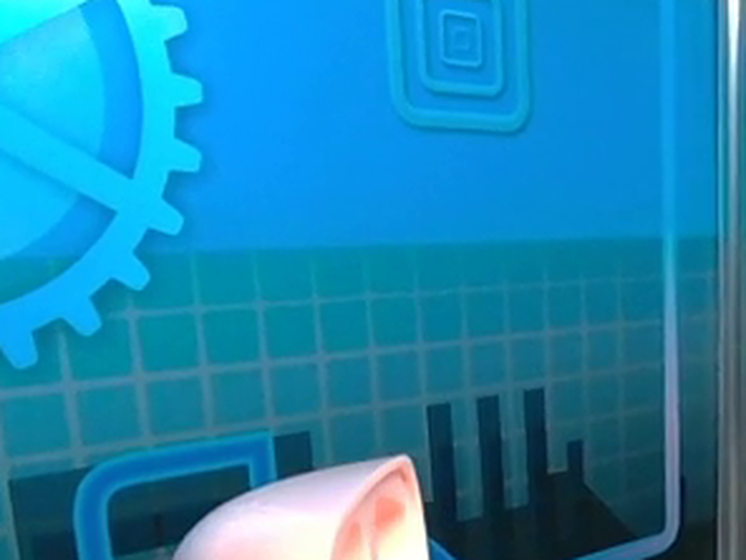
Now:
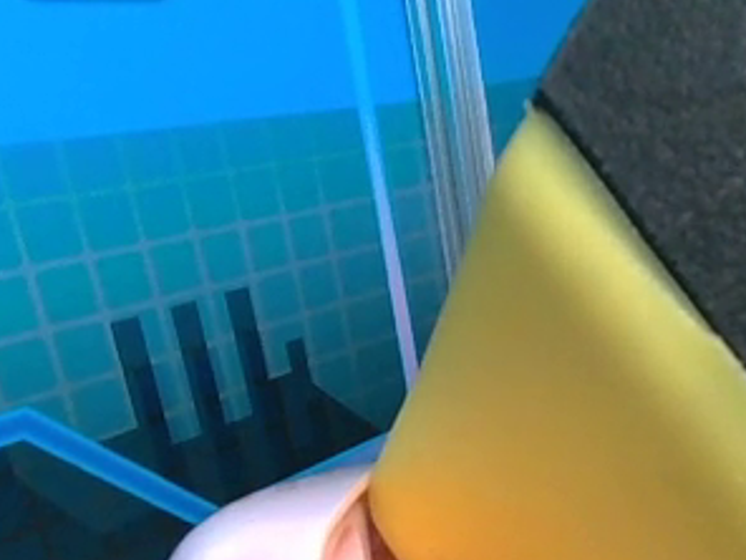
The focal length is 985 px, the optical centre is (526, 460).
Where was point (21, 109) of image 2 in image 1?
[392, 217]
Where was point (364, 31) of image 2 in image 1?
[678, 170]
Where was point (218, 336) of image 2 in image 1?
[511, 429]
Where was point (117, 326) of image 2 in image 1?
[432, 409]
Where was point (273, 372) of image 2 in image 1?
[552, 468]
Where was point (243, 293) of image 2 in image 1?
[538, 394]
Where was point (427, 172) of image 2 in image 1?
[714, 302]
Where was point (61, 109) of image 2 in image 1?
[422, 220]
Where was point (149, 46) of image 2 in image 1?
[499, 172]
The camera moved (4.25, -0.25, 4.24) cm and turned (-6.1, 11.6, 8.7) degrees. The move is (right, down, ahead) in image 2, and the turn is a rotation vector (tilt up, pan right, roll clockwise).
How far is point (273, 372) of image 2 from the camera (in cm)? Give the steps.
Same point in image 1: (552, 468)
Lens distortion: small
With the camera's turn undone = (552, 468) rotated by (6.1, -11.6, -8.7) degrees = (344, 373)
Shift in x = 344 - 273 = 71 px
Pixels from centre = 344 - 526 = -182 px
Depth = (focal length · move right - pixels from centre · move ahead) / shift = (985 · 4.25 - (-182) · 4.24) / 71 = (4186.25 - (-771.68)) / 71 = 4957.93 / 71 = 69.8 cm
